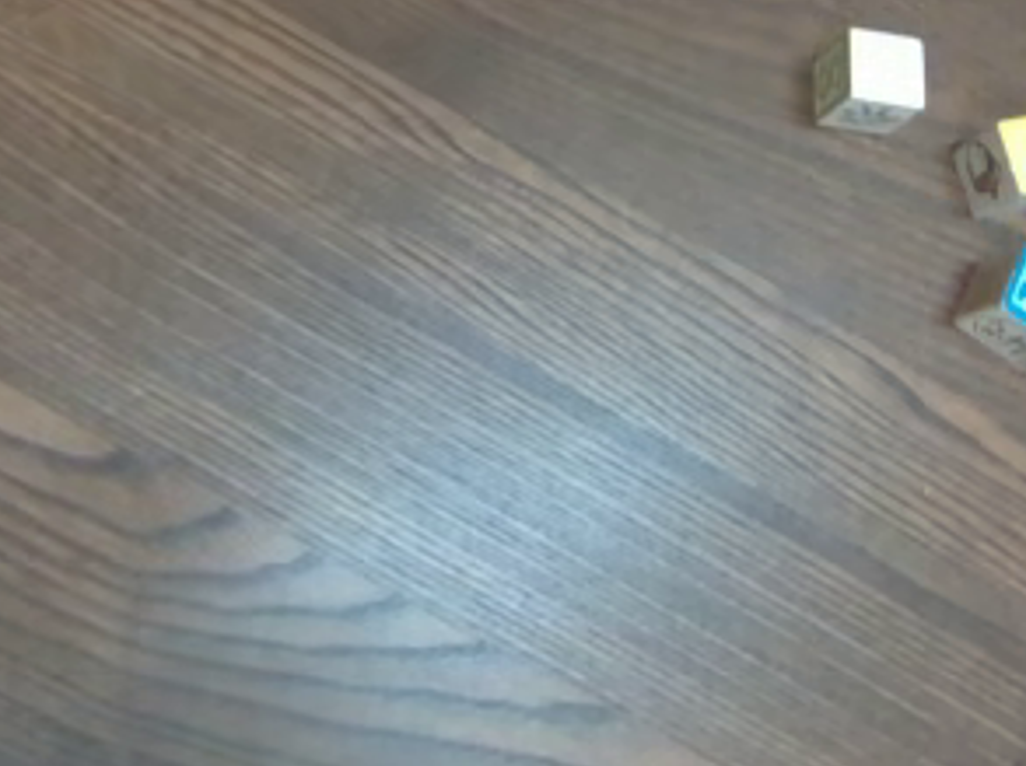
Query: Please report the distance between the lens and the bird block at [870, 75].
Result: Roughly 42.1 centimetres from the viewpoint.
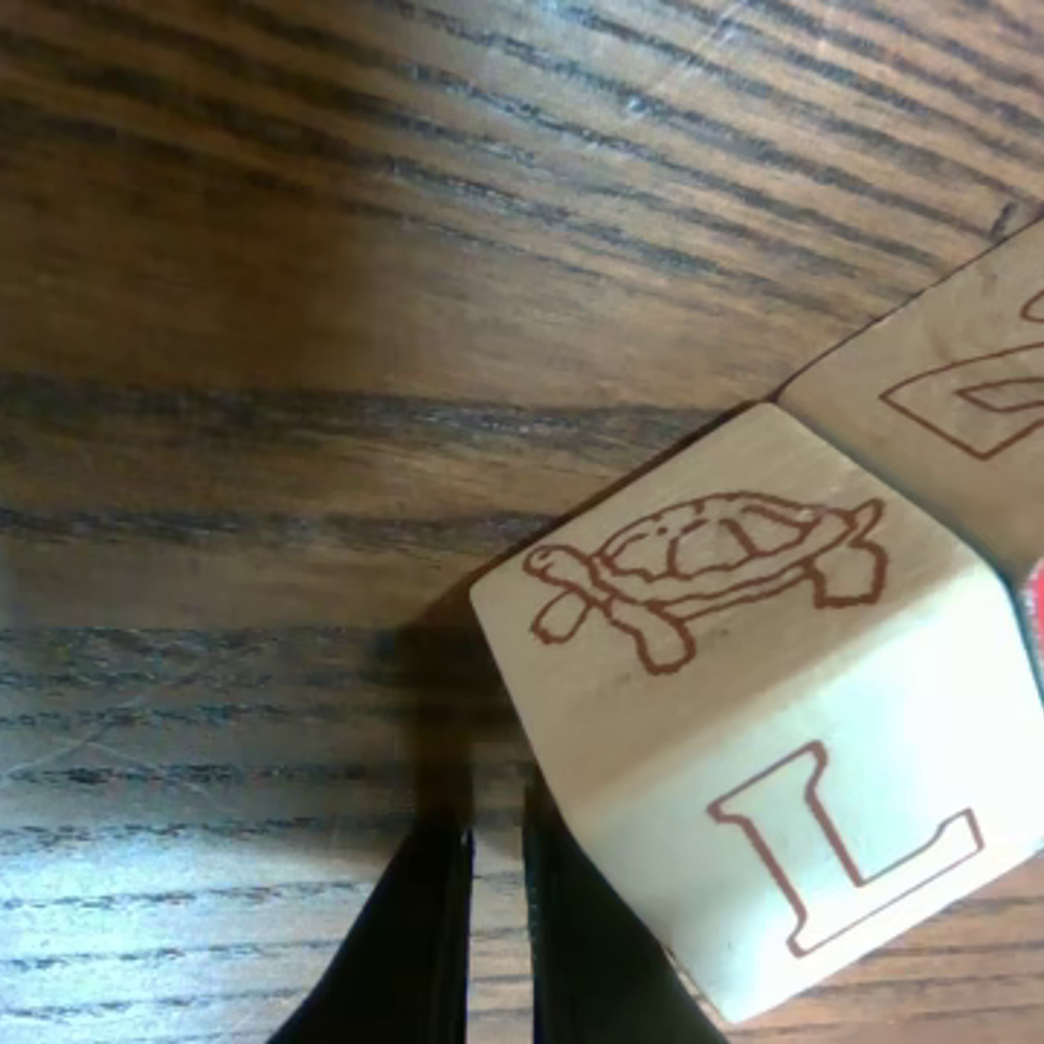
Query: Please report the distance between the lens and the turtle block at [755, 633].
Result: Roughly 6.4 centimetres from the viewpoint.
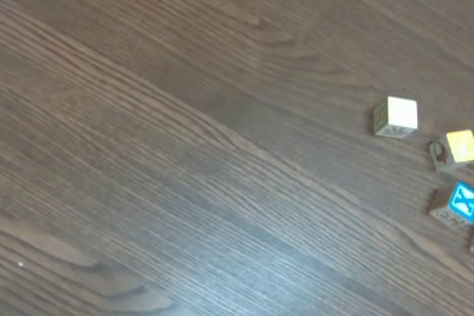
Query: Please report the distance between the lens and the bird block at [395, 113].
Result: Roughly 42.2 centimetres from the viewpoint.
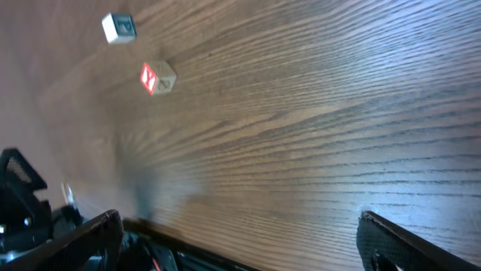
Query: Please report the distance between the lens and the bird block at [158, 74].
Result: Roughly 29.9 centimetres from the viewpoint.
